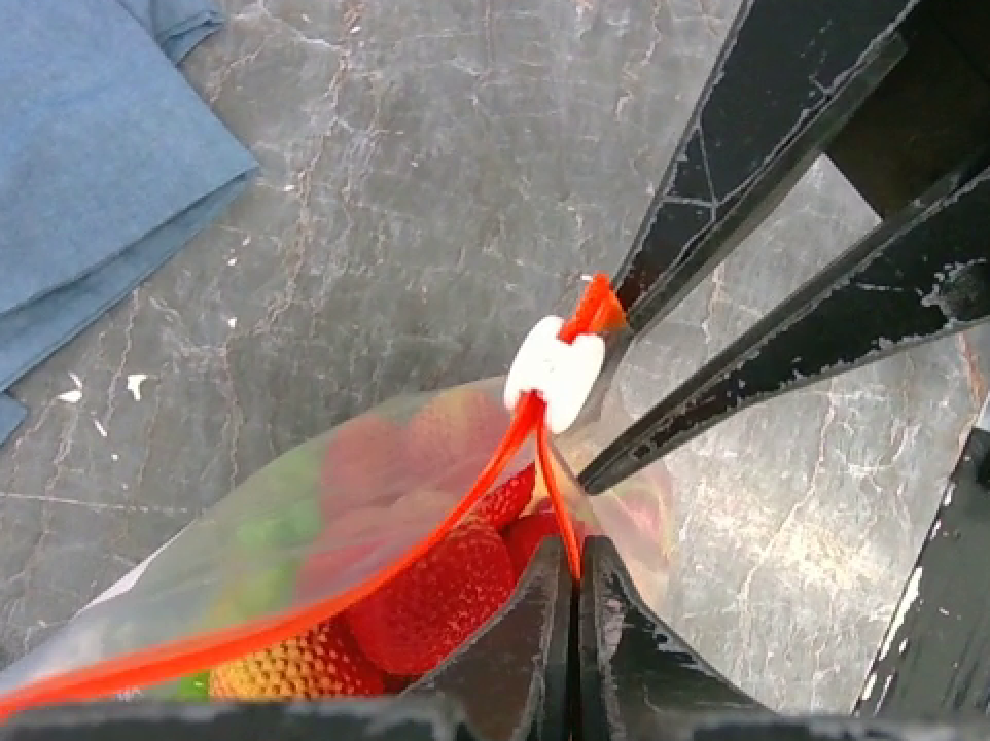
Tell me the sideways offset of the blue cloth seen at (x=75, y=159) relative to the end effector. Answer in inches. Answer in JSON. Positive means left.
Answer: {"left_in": 7.9}
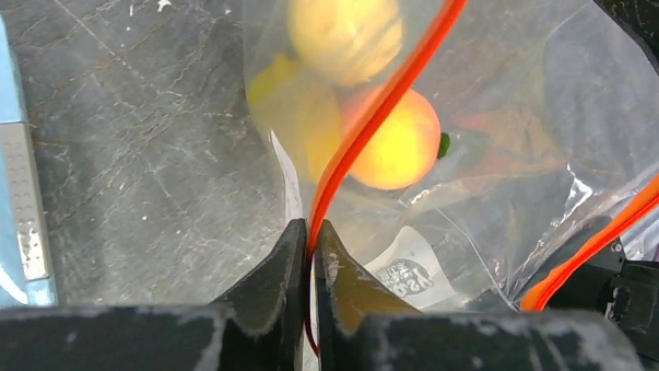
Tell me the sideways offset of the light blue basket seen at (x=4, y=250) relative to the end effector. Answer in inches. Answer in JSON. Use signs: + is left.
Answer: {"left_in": 7.8}
